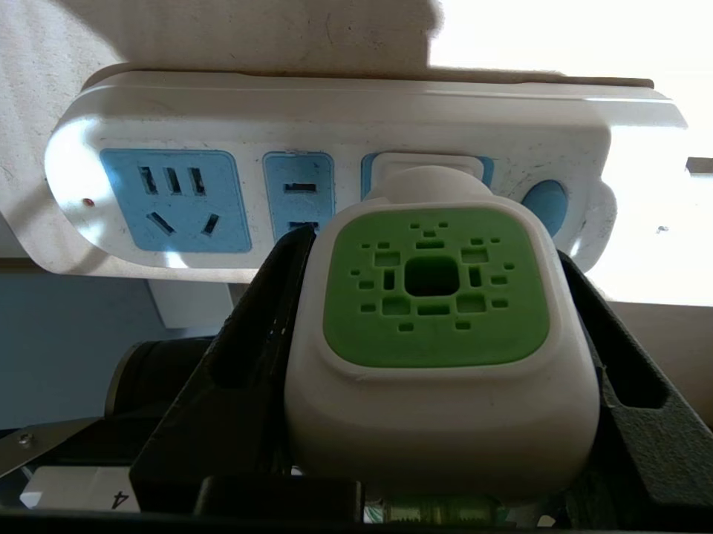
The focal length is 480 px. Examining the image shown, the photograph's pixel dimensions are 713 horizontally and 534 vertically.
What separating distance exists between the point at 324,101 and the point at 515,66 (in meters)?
0.051

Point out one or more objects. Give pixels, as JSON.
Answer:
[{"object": "round blue button", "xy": [545, 206]}, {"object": "power strip", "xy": [350, 119]}]

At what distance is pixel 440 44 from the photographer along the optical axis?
122 millimetres

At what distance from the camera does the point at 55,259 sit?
185 mm

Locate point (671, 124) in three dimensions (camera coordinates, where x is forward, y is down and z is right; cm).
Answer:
(11.6, -3.6, 8.0)

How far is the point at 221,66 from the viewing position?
129mm

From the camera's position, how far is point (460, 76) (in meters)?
0.127

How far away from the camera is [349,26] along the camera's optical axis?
121 millimetres

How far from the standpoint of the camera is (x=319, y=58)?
0.127 m

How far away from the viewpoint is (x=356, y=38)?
123mm

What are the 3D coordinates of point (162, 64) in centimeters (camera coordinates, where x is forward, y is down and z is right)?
(13.1, -5.4, -5.2)

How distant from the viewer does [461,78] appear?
0.419 ft
